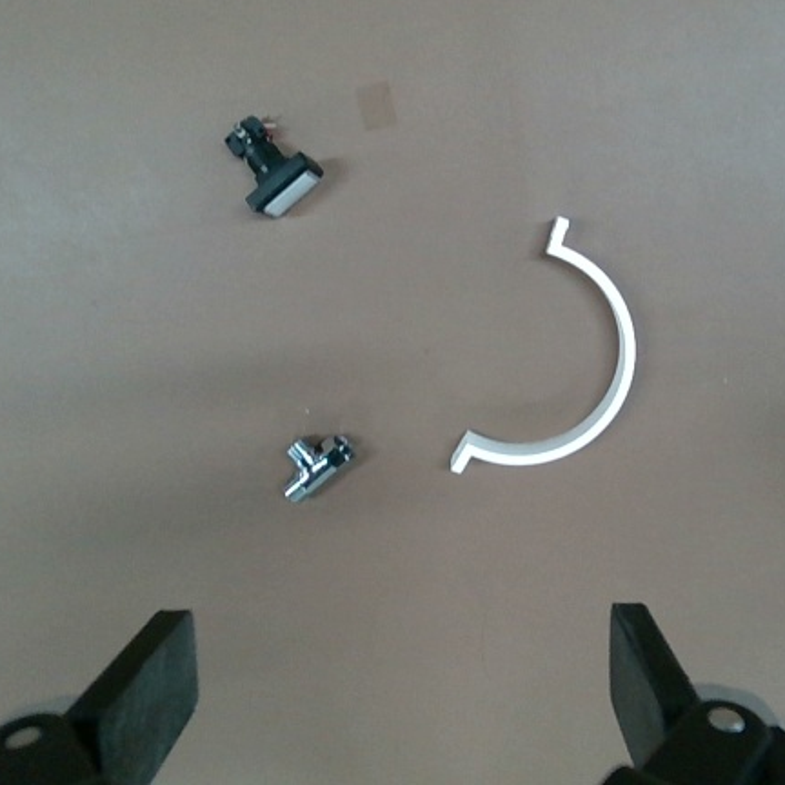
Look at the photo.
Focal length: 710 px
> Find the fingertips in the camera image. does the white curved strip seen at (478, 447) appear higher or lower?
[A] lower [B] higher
[B]
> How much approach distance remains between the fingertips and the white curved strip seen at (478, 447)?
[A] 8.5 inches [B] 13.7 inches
[B]
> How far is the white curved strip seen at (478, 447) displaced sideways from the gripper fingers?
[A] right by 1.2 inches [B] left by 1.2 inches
[A]
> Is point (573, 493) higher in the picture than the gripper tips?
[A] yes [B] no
[A]
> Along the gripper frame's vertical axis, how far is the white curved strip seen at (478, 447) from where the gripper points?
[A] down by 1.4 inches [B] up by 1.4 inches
[A]
